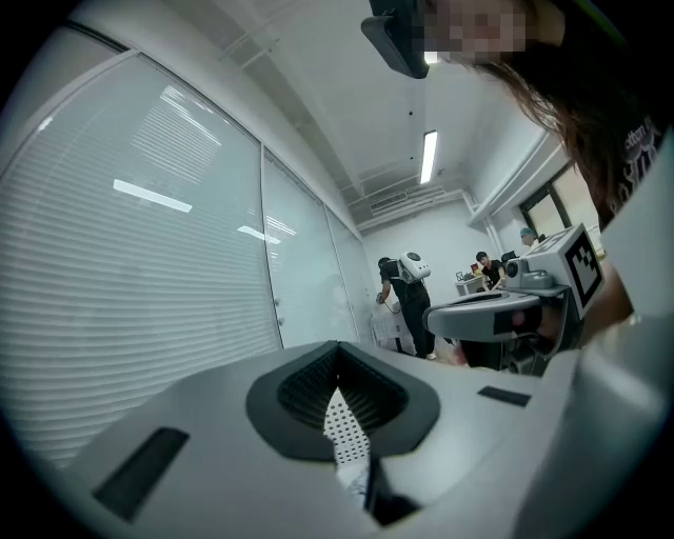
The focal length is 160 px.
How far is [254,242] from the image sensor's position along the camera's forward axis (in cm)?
72.1

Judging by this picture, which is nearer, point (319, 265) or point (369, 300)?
point (319, 265)

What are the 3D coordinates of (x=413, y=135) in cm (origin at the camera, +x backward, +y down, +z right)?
(-208.0, -224.6, 129.8)

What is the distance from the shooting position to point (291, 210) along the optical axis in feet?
3.80

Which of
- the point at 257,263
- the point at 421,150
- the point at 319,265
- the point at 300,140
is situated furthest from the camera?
the point at 421,150

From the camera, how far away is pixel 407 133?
6.678 ft

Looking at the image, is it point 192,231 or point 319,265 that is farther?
point 319,265

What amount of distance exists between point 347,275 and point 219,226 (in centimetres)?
150.1

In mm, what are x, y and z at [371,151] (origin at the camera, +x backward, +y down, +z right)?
(-2357, -2013, 595)

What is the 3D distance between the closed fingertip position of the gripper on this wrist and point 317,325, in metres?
0.95

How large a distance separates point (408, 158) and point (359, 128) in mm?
1288

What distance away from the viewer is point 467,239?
3.07m

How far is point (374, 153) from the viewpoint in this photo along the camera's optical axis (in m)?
2.41

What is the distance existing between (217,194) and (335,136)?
2193 millimetres

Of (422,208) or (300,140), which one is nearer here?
(300,140)

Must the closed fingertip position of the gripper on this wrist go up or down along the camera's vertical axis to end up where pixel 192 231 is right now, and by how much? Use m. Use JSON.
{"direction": "up", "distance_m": 0.181}

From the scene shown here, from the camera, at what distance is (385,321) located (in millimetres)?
2076

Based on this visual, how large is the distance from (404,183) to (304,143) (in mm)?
2380

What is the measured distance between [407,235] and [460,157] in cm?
210.4

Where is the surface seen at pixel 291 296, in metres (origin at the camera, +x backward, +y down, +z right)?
(-0.860, 0.162, -0.254)

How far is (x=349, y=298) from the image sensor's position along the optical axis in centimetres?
169.5

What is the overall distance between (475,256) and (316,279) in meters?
3.80

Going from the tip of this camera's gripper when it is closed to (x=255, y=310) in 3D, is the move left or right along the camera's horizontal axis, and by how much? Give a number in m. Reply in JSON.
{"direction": "left", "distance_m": 0.352}

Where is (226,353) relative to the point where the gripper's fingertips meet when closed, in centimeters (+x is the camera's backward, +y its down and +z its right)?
(-32.8, 23.9, -38.0)

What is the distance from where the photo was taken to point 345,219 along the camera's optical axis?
9.309 feet

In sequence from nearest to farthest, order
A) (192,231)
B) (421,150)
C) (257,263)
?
(192,231), (257,263), (421,150)

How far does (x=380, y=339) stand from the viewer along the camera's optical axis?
82.34 inches
